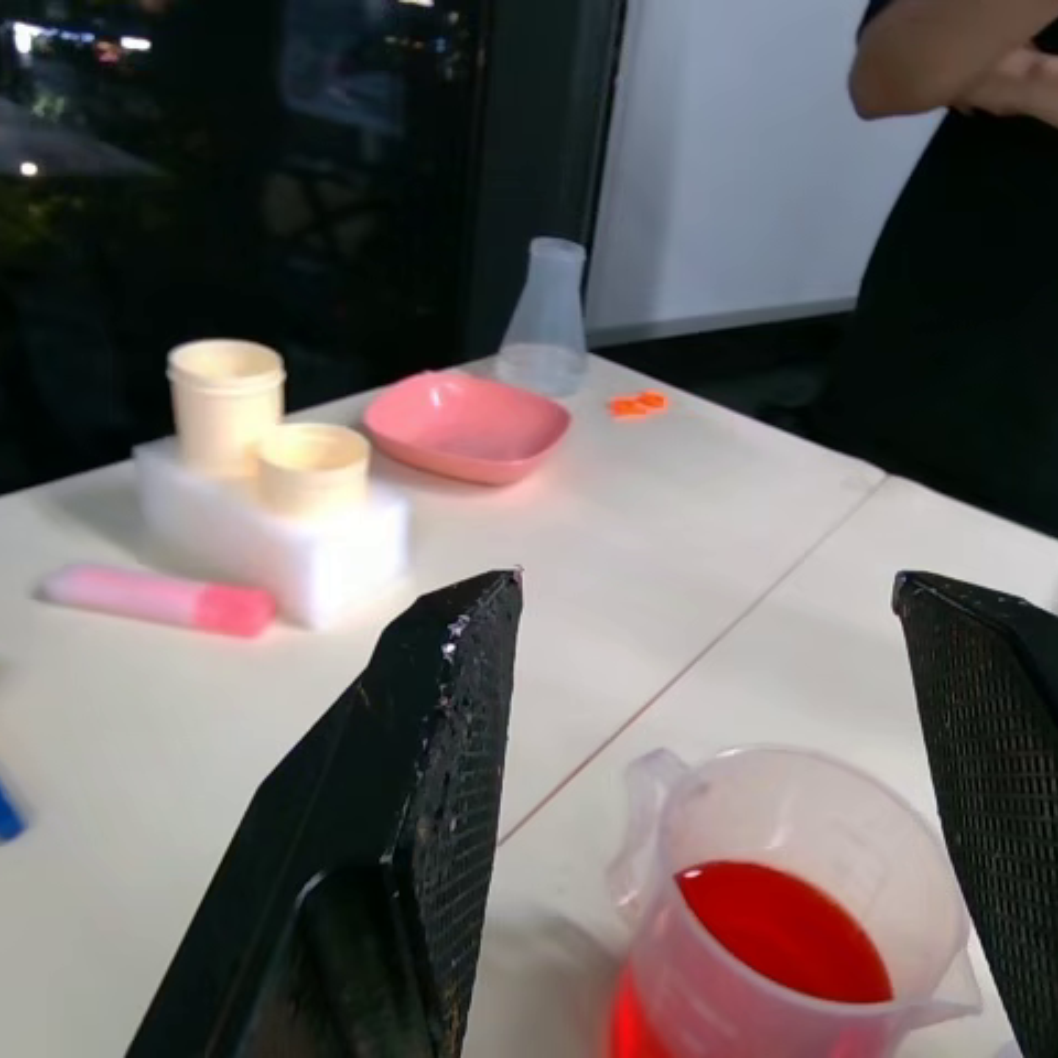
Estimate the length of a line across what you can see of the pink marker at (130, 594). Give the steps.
Real size: about 11.7 cm
Opposite edges: (44, 581), (275, 618)
Size in pixels = sqrt((275 - 44)^2 + (618 - 581)^2) = 234 px
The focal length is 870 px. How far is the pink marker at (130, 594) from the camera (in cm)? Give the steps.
Depth = focal length * real size / size in pixels = 870 * 11.7 / 234 = 43.5 cm
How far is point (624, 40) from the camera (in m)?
1.073
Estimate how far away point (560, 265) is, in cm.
76.5
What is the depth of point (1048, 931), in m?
0.068
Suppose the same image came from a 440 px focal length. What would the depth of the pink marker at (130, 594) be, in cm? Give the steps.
Depth = focal length * real size / size in pixels = 440 * 11.7 / 234 = 22.0 cm
